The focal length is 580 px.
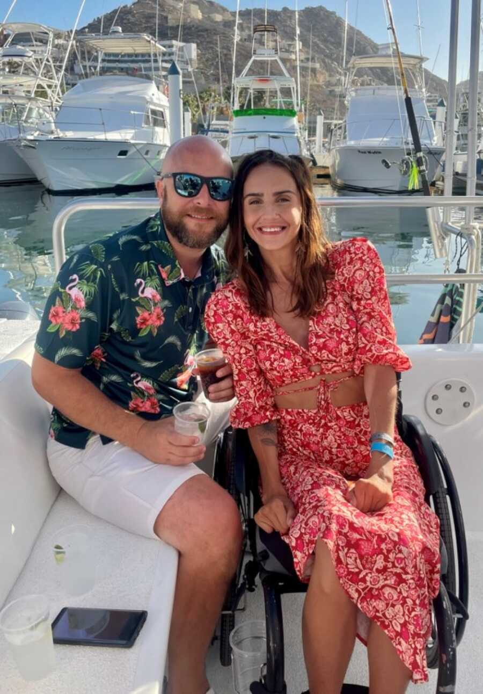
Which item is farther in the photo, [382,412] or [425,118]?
[425,118]

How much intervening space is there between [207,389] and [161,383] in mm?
145

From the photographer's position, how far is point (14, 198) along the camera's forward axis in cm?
1964

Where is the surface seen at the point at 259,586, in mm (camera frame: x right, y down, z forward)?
(67, 889, 2148)

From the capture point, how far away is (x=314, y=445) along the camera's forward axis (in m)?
1.71

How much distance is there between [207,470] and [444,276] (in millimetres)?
1227

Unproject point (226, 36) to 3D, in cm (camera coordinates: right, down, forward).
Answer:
(-200, -4204, 7838)

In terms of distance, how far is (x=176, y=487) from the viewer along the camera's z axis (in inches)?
60.6

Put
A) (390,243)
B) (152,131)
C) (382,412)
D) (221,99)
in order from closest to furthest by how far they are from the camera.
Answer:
1. (382,412)
2. (390,243)
3. (152,131)
4. (221,99)

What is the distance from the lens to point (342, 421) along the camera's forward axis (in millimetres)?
1705

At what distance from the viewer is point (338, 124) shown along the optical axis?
19.6 meters

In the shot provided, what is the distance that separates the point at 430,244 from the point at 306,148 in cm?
741

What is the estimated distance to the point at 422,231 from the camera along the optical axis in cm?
1366

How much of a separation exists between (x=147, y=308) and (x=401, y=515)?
0.89m

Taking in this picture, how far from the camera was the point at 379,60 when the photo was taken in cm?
1830

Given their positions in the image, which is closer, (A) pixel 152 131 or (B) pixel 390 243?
(B) pixel 390 243

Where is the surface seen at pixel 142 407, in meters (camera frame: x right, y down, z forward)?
(-0.30, 0.19, 1.76)

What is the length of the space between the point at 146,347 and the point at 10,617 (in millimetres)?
829

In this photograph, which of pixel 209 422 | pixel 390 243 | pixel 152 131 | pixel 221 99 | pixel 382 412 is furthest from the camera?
pixel 221 99

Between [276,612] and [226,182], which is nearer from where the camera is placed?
[276,612]

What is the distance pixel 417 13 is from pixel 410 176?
1869 mm

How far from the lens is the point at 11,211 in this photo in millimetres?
16812

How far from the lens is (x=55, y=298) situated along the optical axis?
159cm
